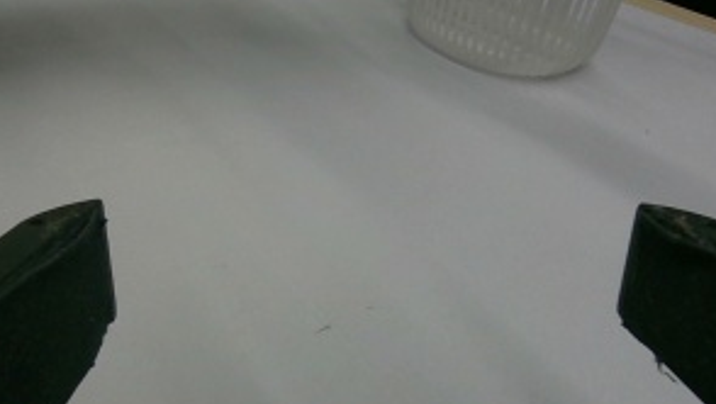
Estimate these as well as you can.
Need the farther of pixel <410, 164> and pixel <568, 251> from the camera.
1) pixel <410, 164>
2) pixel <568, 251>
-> 1
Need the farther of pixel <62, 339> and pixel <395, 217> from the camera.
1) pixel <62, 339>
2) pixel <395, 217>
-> 2
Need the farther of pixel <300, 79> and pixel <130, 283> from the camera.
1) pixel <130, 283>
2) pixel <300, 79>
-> 2
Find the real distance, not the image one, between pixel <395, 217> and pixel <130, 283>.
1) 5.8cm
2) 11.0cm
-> 2
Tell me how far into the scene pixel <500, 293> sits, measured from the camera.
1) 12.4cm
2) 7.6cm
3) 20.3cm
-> 3
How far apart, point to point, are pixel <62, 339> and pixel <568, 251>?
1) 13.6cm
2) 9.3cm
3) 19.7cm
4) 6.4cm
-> 3
